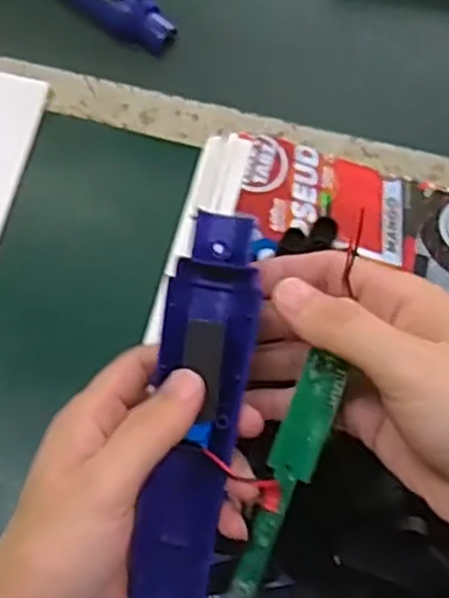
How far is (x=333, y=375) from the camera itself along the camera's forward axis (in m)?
0.32

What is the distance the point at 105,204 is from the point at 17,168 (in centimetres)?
6.3

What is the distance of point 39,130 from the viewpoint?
497mm

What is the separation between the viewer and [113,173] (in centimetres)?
49.5

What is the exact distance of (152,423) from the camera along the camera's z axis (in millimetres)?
279

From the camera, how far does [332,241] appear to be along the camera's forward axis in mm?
470

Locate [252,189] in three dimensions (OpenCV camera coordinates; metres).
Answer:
(0.015, -0.068, 0.485)

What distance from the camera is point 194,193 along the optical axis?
1.610 feet

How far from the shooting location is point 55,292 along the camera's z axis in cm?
45.7

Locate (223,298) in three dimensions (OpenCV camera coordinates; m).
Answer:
(-0.002, 0.000, 0.322)

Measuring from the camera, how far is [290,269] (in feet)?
1.09

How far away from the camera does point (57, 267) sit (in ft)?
1.52

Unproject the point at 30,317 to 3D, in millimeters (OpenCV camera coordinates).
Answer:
(-120, 11, 448)
